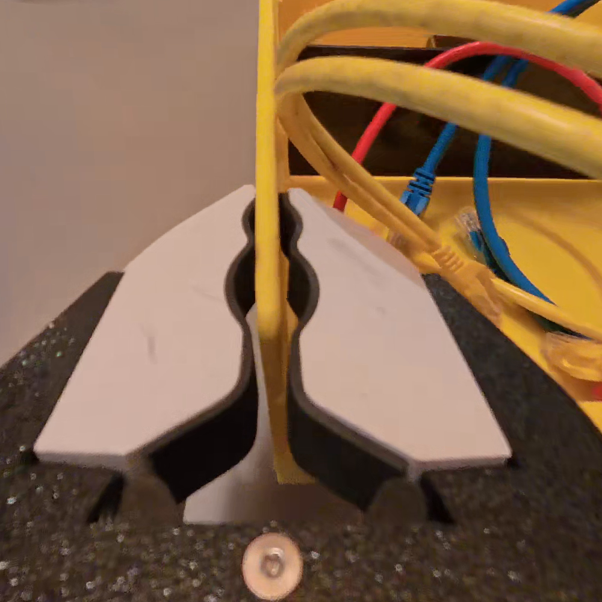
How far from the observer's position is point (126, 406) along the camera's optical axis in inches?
2.78

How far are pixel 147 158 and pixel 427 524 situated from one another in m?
0.244

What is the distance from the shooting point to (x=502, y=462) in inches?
2.67

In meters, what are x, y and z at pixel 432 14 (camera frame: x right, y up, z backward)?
(0.022, 0.049, -0.077)

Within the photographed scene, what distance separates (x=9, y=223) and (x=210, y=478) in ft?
0.685

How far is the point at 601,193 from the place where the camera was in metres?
0.255

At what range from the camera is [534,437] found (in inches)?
2.77

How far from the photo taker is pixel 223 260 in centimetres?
9.7

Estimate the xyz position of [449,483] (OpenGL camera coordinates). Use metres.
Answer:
(0.018, -0.022, -0.066)

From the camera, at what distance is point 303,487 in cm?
18.1

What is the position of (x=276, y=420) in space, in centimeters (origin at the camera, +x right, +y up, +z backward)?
(-0.7, -3.0, -13.5)

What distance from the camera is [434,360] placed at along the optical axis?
0.080 m

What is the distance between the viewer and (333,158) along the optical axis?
0.493 ft

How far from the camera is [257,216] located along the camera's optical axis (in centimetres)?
11.2
